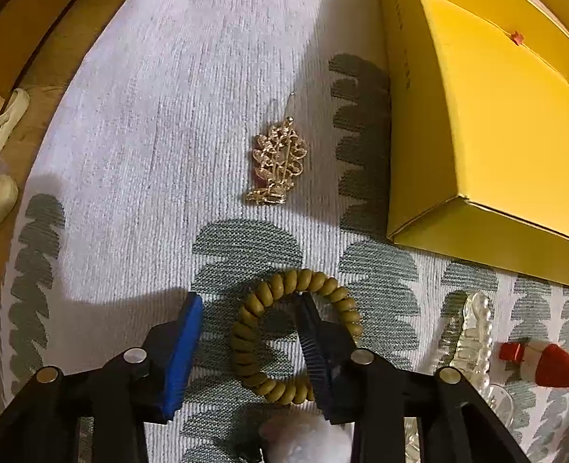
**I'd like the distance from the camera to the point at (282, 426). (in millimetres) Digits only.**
100

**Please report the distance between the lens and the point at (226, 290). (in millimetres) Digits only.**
119

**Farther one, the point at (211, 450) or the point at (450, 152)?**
point at (211, 450)

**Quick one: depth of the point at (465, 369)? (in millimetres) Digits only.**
118

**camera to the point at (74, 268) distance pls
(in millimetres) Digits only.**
118

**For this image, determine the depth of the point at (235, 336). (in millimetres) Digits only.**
112

